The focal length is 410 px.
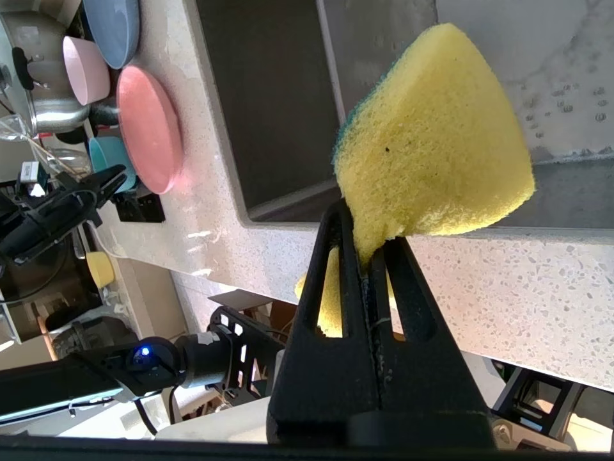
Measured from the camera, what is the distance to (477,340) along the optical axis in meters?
0.328

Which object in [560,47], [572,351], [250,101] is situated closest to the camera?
[572,351]

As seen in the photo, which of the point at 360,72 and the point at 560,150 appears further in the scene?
the point at 360,72

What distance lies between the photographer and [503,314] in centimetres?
30.1

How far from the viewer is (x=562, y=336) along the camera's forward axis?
0.273 meters

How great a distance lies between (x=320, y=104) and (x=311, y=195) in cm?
14.7

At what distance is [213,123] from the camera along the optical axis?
0.558 meters

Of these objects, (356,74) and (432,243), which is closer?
(432,243)

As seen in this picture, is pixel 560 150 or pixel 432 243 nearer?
pixel 432 243

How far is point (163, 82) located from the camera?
638 mm

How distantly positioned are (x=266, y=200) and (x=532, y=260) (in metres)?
0.395

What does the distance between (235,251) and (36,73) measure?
2.091ft

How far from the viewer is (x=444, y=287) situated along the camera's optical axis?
0.334 m

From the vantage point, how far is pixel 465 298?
0.322 metres

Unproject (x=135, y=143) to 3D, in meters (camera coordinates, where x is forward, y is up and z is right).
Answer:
(0.750, 0.157, -0.307)

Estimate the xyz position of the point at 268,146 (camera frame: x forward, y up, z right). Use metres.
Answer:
(0.601, 0.121, -0.054)

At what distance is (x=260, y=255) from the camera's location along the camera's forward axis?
55.6cm

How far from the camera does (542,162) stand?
1.498ft

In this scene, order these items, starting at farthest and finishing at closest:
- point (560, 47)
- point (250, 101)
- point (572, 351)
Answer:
point (250, 101) → point (560, 47) → point (572, 351)

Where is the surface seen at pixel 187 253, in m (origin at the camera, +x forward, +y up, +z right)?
(0.752, -0.041, -0.216)

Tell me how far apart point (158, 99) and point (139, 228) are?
379 mm

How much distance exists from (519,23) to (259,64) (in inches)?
13.09

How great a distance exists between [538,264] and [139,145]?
684 mm
